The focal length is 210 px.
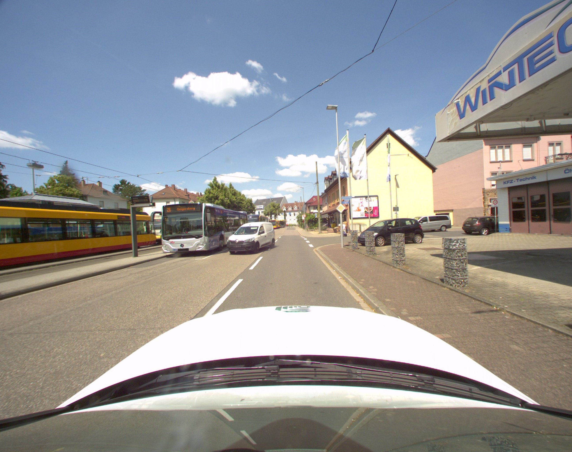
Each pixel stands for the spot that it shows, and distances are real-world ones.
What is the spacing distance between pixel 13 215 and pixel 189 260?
8648 millimetres

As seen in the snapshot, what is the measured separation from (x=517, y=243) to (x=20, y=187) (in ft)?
174

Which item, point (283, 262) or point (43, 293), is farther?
point (283, 262)

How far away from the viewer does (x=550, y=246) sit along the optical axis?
8.90 metres

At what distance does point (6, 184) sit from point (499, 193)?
5765 centimetres

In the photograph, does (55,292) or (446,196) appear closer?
(55,292)

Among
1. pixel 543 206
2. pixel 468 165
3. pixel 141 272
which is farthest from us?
pixel 468 165

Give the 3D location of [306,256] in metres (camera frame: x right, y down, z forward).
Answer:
(0.81, 1.54, 10.40)

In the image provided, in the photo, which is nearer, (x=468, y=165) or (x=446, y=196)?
(x=468, y=165)

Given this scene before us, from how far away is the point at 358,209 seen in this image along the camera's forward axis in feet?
90.1

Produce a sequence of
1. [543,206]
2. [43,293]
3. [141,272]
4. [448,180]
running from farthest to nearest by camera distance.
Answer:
[448,180] > [543,206] > [141,272] > [43,293]

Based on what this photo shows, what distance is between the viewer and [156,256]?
38.1ft

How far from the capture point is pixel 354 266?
7.04m

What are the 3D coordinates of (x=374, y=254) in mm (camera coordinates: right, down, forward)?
(3485, 1206, 8785)

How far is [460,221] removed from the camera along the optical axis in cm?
3208

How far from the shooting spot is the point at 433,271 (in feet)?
19.1

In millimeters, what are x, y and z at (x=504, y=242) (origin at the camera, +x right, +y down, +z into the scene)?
(11044, 910, 11034)

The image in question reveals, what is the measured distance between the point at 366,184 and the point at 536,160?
22.1m

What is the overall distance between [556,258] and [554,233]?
971 cm

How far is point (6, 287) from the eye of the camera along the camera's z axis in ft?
19.0

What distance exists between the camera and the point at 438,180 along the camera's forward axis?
36.3 metres

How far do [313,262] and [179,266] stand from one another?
549 cm

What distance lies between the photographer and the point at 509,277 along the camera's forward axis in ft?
15.6
